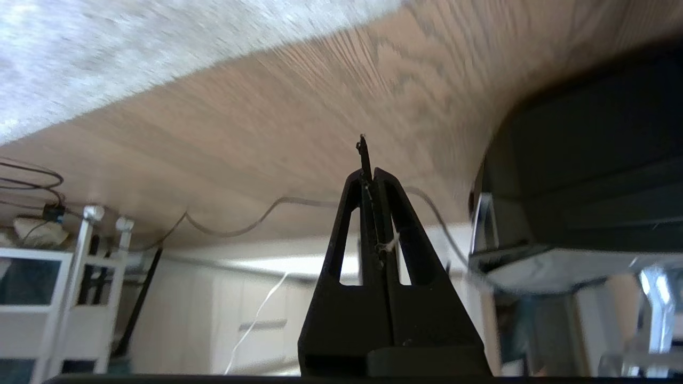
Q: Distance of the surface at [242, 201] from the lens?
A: Roughly 99.9 cm
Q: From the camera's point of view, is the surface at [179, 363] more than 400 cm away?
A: No
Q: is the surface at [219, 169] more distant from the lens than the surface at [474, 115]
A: Yes
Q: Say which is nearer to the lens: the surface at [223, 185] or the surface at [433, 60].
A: The surface at [433, 60]
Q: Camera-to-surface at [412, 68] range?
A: Roughly 44.0 cm
